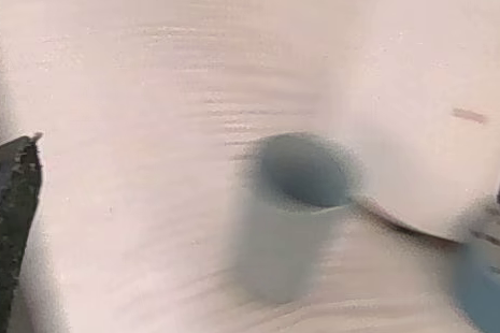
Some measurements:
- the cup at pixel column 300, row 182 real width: 6.3 centimeters
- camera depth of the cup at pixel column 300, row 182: 49.1 centimeters
